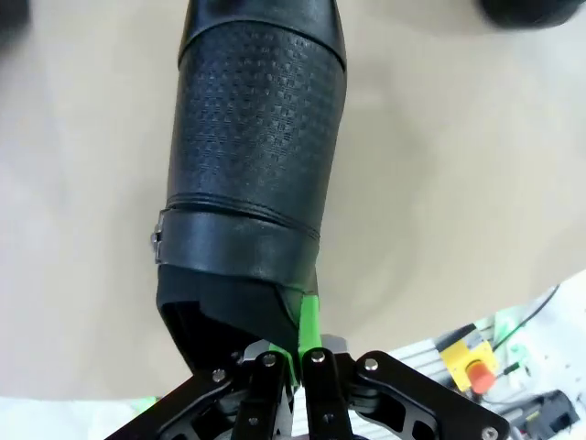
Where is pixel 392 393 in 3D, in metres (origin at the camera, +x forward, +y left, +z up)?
(0.087, -0.029, -0.050)

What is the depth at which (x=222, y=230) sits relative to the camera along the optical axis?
0.106 metres

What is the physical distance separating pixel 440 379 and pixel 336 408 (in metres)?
0.544

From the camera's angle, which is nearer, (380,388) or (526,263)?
(380,388)

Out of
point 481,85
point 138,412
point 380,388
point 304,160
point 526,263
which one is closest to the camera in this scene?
point 380,388

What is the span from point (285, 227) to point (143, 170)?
17.6 cm

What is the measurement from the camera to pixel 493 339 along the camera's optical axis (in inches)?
18.38

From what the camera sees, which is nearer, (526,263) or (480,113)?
(480,113)

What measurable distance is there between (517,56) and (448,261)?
0.193 meters

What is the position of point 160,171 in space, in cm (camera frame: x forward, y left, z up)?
(23.9, 10.3, 4.1)

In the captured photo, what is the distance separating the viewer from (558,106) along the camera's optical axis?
0.734 feet

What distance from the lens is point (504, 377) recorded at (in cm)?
50.0

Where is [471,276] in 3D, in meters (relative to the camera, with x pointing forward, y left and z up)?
(0.282, -0.166, -0.048)

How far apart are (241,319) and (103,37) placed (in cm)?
23.5

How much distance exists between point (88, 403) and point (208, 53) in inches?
26.66

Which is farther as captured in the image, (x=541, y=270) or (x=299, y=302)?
(x=541, y=270)

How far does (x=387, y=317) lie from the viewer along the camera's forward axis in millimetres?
293

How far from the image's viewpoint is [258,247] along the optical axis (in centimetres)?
10.8

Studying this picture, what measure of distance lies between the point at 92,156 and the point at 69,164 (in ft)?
0.089

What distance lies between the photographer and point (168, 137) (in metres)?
0.229

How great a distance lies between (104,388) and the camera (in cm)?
32.1

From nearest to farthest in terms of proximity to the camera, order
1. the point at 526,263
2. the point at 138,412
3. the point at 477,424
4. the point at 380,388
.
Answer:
the point at 477,424
the point at 380,388
the point at 526,263
the point at 138,412

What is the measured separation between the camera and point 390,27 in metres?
0.204
